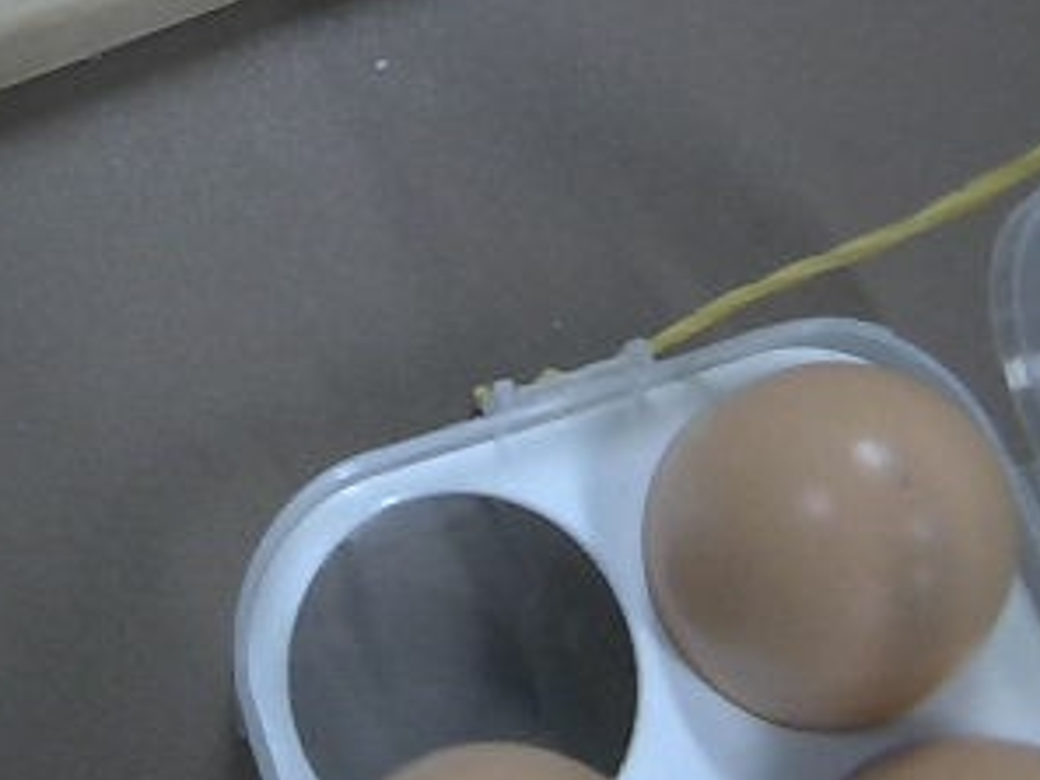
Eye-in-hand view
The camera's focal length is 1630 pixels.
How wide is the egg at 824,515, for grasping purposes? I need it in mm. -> Approximately 43 mm
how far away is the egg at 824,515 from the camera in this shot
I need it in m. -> Approximately 0.180 m
